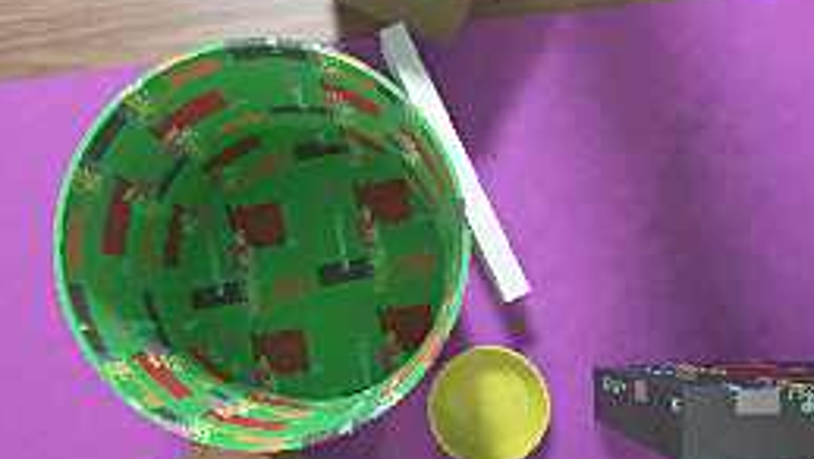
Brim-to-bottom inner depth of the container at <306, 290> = 117 millimetres
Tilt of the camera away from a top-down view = 7 deg
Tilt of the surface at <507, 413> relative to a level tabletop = 2 deg
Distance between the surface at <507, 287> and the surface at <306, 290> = 90 millimetres
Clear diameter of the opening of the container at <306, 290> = 116 millimetres
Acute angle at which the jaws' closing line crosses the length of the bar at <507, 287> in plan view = 65 deg
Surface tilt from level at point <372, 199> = 0 deg
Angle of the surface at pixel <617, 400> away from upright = 0 deg
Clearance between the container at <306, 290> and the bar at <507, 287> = 9 millimetres
